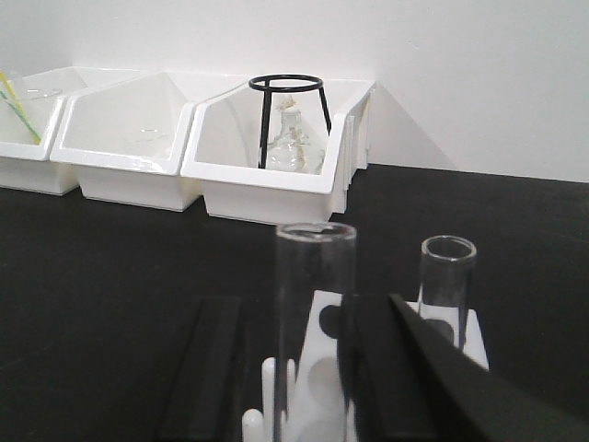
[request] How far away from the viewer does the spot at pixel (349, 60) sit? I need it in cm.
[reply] 58.4 cm.
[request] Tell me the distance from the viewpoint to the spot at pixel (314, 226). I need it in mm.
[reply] Depth: 115 mm.
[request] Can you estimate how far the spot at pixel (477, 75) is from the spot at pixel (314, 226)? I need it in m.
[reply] About 0.508 m.
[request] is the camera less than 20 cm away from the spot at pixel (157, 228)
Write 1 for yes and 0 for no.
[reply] 0
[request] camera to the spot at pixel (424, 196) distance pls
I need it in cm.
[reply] Roughly 52.6 cm from the viewpoint.
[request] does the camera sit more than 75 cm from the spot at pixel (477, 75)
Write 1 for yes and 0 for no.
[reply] 0
